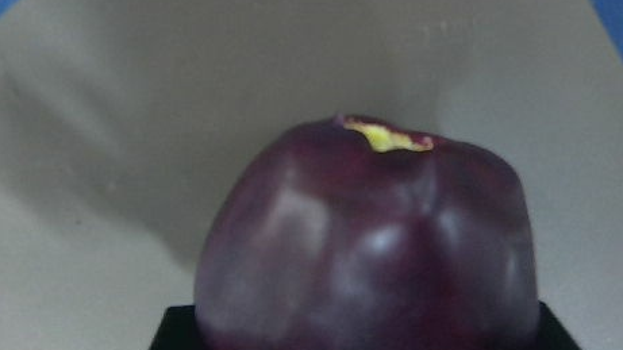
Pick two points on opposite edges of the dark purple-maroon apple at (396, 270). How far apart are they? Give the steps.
Real size ≈ 7.2 cm
Opposite edges: (197, 270), (534, 270)
Size in pixels = 534 - 197 = 337 px
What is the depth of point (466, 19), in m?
0.159
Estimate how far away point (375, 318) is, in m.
0.114
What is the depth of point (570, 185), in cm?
18.3
